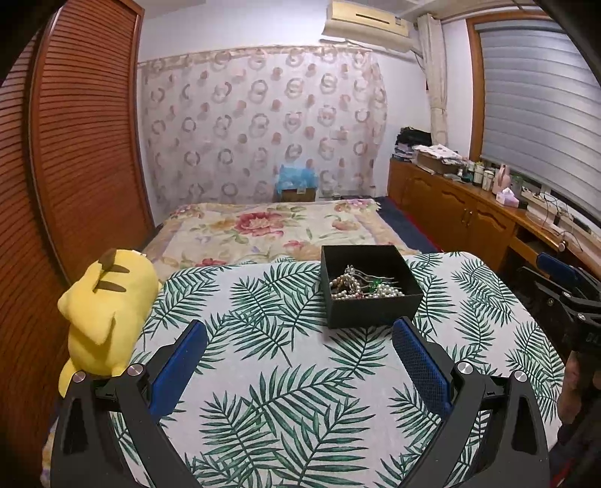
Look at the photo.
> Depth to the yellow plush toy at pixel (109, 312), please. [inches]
15.4 inches
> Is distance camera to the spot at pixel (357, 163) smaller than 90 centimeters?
No
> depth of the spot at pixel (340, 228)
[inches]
47.5 inches
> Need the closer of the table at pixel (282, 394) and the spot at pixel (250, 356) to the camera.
The table at pixel (282, 394)
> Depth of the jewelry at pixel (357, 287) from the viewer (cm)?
31.8 centimeters
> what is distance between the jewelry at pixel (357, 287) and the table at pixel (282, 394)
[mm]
176 millimeters
